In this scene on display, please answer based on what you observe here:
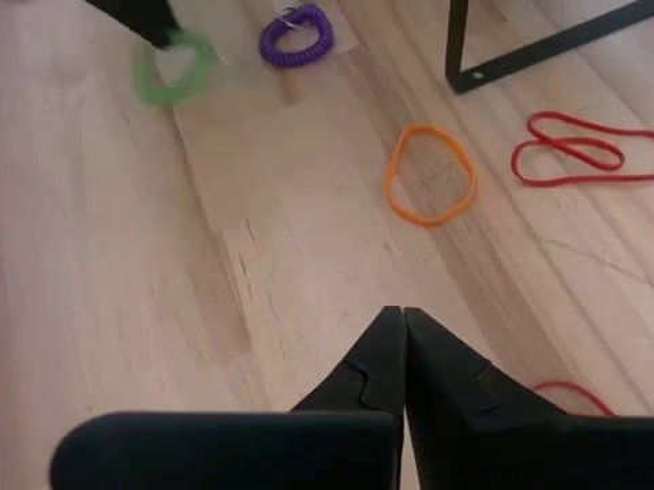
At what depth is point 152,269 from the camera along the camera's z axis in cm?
26.3

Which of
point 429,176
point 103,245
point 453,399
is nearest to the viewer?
point 453,399

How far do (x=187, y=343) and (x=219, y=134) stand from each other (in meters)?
0.133

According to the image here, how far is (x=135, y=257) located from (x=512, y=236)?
8.47 inches

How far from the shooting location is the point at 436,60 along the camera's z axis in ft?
0.933

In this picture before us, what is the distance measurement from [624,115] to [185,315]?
27.9 cm

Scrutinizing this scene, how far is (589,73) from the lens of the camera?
261 mm

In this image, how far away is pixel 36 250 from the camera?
0.282 metres

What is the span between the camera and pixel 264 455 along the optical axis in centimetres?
3.4

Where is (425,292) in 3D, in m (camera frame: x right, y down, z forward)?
(0.052, 0.025, 0.229)

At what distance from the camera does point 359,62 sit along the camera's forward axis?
295 mm

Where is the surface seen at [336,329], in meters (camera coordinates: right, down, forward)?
(0.005, 0.044, 0.230)

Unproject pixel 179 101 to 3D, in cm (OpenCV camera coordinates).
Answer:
(-9.8, -9.7, 30.7)

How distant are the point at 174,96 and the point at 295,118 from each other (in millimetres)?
89

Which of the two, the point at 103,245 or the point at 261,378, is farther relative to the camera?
the point at 103,245

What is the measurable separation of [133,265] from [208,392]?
0.293 feet

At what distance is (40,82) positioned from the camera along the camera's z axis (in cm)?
33.8

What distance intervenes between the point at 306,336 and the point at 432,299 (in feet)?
0.224

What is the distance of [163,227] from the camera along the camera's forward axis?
0.272m

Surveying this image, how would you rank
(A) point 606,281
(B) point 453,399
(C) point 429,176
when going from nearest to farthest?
(B) point 453,399, (A) point 606,281, (C) point 429,176

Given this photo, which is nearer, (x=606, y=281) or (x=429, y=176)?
(x=606, y=281)

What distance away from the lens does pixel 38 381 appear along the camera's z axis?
249 millimetres

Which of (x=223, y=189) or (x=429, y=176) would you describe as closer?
(x=429, y=176)
